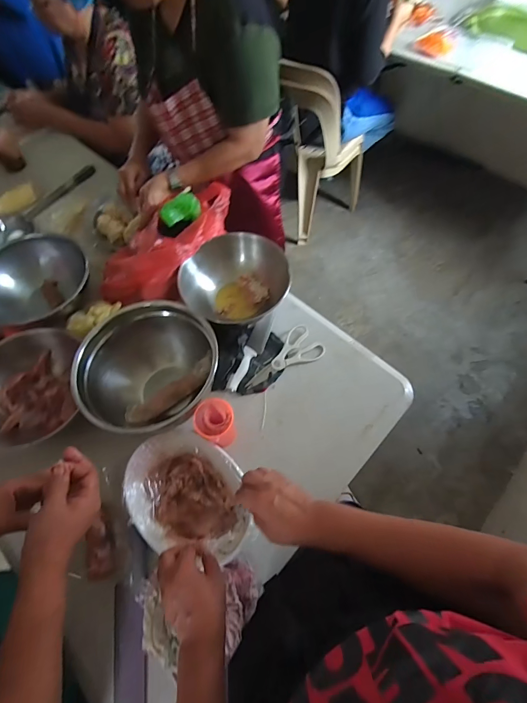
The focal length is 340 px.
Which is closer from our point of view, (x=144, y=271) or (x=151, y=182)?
(x=144, y=271)

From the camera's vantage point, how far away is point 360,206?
2.13 meters

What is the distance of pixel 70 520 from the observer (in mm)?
387

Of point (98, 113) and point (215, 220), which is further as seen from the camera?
point (98, 113)

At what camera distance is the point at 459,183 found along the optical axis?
188.5 centimetres

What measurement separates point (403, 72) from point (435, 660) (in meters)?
2.42

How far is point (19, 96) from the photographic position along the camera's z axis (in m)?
1.17

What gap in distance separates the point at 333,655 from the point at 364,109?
5.975 feet

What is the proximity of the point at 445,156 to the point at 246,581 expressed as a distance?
230.9cm

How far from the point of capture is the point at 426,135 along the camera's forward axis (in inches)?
76.88

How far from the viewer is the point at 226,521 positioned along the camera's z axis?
0.58 m

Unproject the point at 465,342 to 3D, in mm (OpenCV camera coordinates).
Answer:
(944, -43, 1593)

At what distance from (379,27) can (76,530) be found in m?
1.61

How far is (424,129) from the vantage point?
193.9 centimetres

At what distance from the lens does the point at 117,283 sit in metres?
0.74

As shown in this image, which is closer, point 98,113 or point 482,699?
point 482,699

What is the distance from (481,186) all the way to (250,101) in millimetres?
1613

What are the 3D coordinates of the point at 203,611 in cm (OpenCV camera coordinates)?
(-7.4, 32.1, 42.0)

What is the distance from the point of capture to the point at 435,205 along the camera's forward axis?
1982 mm

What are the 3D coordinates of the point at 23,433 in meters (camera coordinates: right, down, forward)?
(-0.475, 0.164, 0.675)

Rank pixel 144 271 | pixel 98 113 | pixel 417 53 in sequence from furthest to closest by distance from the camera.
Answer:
pixel 417 53, pixel 98 113, pixel 144 271

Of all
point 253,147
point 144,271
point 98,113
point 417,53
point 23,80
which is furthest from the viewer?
point 23,80

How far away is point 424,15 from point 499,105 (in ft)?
1.81
